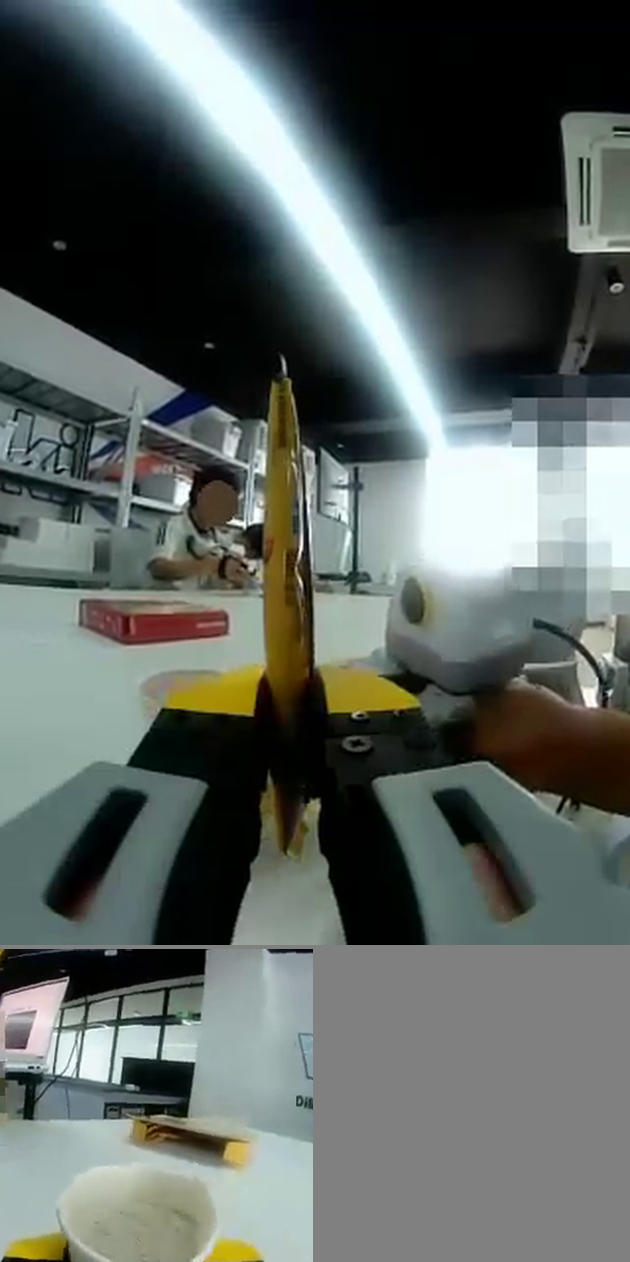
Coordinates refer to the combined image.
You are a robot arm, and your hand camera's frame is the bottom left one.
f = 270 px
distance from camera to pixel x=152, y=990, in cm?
421.8 centimetres.
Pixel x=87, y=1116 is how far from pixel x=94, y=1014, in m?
3.318 metres.
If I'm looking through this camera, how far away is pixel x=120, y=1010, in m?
4.653 metres.
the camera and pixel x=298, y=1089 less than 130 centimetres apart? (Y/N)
N.
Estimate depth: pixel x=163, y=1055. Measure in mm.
4055 millimetres.
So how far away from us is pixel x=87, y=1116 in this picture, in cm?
240.9 centimetres.
